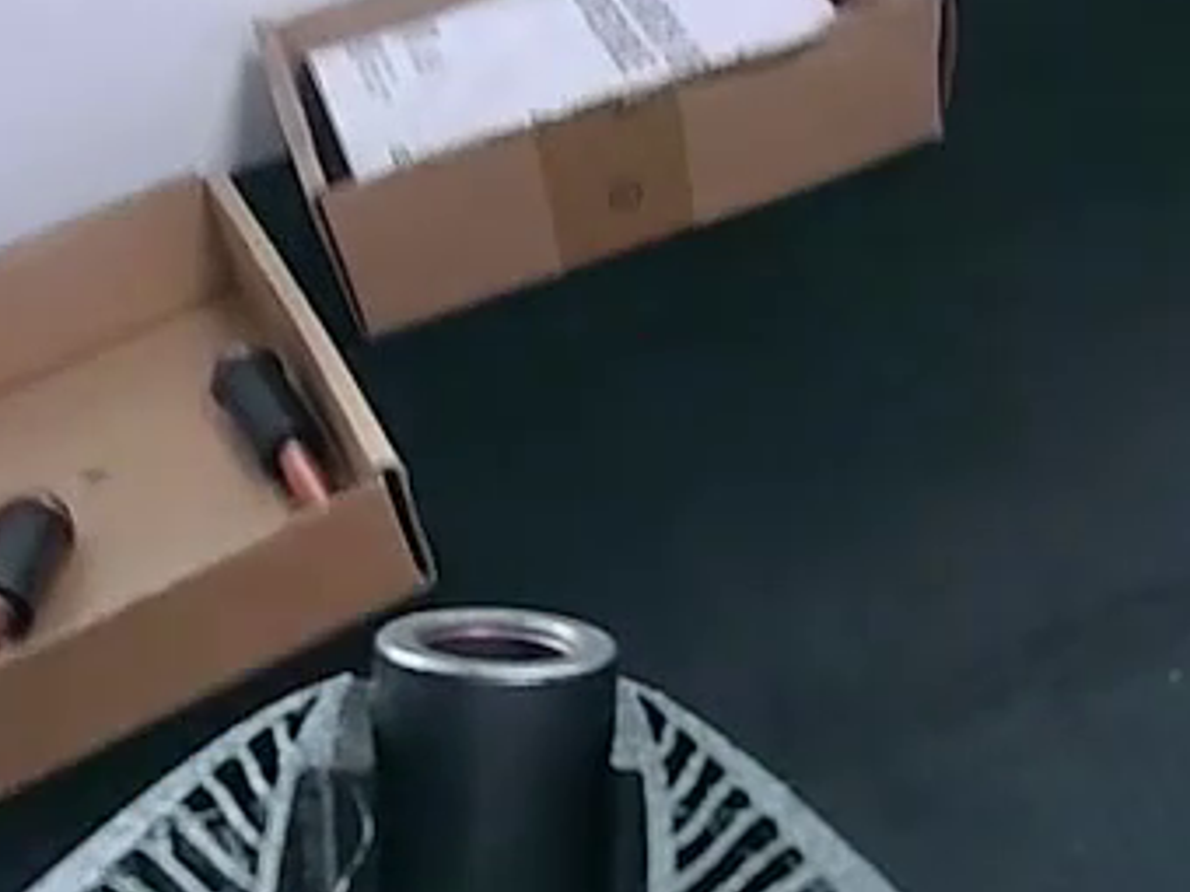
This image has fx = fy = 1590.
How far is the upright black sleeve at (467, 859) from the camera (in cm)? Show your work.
Actual size ≈ 1.9 cm
Endpoints: (378, 855), (612, 866)
Size in the image = √((612 − 378)² + (866 − 855)²) = 234 px
Distance from the camera = focal length × actual size ÷ size in the image = 1590 × 1.9 ÷ 234 = 12.9 cm
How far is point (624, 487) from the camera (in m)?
0.406
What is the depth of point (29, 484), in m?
0.444
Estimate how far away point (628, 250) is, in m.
0.475
